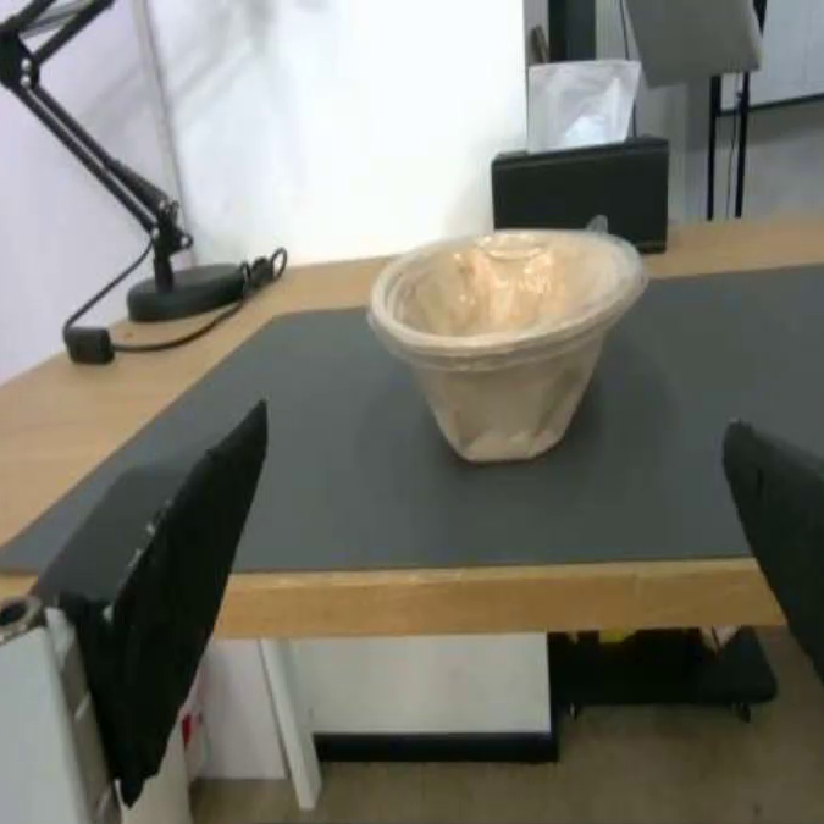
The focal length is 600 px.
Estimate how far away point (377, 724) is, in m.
1.30
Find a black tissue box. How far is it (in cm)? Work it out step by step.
Location: (543, 191)
Opposite edges: (492, 194), (667, 194)
Apparent size = 667 - 492 = 175 px
Actual size ≈ 19.3 cm
Depth = focal length * actual size / apparent size = 600 * 19.3 / 175 = 66.2 cm
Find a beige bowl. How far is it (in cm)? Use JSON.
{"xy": [547, 285], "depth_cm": 40.2}
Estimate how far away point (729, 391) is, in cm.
36.5
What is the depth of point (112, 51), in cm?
80.7
